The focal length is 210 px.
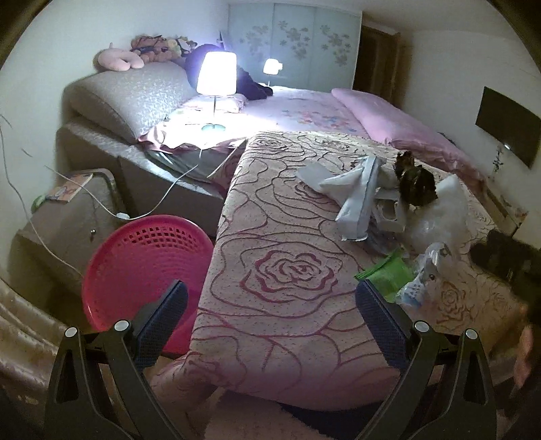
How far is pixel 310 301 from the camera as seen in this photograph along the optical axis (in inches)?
6.36

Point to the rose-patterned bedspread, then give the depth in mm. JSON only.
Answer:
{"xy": [287, 237], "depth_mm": 209}

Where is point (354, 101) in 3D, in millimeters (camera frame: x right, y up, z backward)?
(627, 931, -1282)

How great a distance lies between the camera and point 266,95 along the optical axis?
1421 millimetres

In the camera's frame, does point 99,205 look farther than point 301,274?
Yes

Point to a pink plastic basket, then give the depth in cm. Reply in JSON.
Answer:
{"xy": [142, 267], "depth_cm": 32.5}

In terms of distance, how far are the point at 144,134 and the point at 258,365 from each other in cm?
98.7

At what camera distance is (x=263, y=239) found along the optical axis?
20.4 cm

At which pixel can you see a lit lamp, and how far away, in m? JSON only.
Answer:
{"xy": [216, 74], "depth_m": 0.643}

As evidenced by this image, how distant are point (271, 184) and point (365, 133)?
96.2 cm

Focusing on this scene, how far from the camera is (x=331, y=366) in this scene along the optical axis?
0.12 m

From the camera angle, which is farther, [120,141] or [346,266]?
[120,141]

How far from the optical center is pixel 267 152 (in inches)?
13.32

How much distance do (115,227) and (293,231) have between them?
893 millimetres

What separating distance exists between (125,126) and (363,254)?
991 millimetres

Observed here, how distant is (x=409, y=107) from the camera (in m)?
2.56

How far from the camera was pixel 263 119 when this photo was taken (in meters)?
0.97

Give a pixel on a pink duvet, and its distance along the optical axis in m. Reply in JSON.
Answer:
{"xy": [399, 132], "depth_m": 0.740}

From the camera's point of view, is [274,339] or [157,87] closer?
[274,339]

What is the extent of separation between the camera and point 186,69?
117.7cm

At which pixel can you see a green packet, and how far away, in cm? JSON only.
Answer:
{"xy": [389, 274], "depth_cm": 15.8}

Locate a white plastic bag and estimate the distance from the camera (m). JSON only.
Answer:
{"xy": [440, 217], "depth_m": 0.173}

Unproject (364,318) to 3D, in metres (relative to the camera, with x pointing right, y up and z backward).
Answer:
(0.049, -0.048, -0.094)
